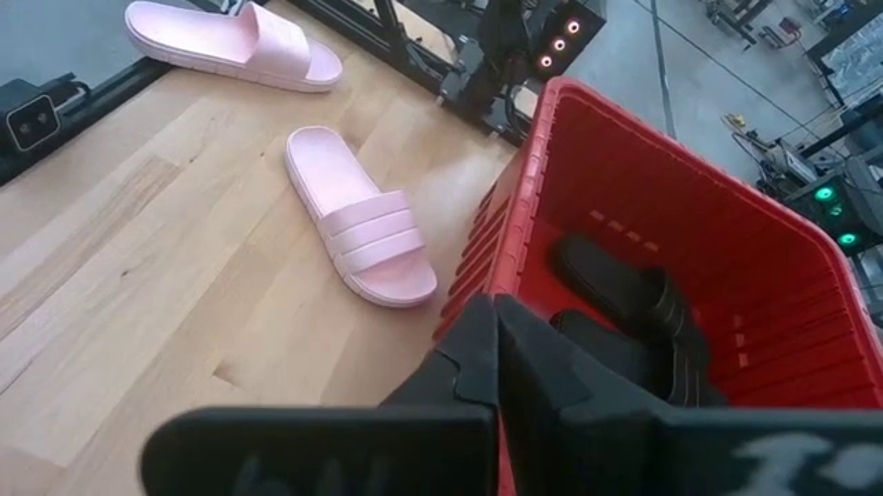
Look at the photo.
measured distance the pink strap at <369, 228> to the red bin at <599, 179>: 33 cm
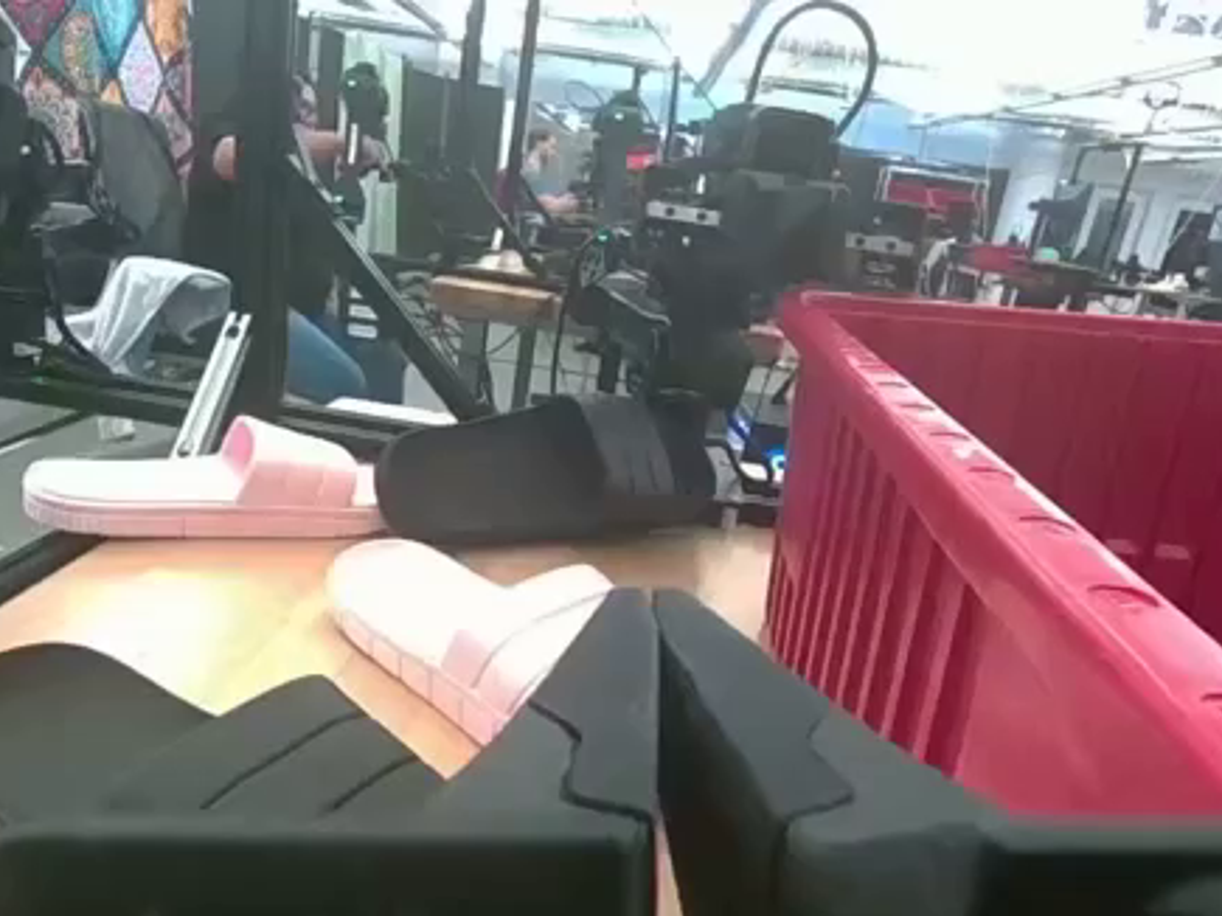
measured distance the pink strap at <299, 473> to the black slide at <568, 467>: 18 cm
